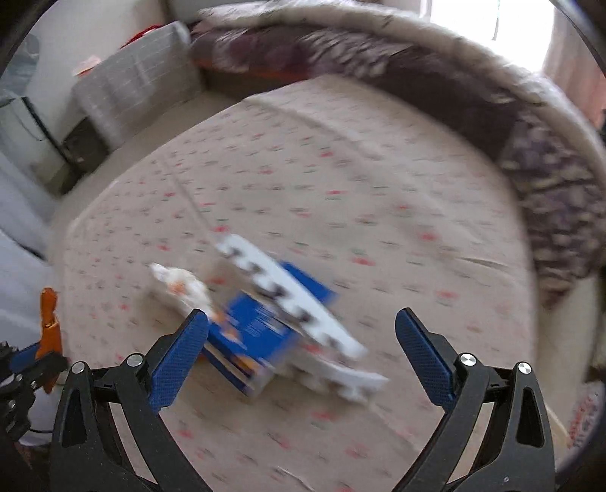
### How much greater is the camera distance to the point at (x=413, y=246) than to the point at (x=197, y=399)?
about 4.8 cm

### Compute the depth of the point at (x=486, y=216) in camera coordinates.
about 21.8 cm

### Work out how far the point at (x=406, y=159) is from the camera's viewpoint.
about 26.0 cm

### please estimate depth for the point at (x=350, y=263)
about 21.1 cm

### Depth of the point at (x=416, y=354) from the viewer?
about 8.2 cm

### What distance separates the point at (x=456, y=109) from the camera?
about 27.3 cm

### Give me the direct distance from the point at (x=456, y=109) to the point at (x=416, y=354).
about 39.3 cm

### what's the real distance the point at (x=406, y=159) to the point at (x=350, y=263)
about 16.0 cm

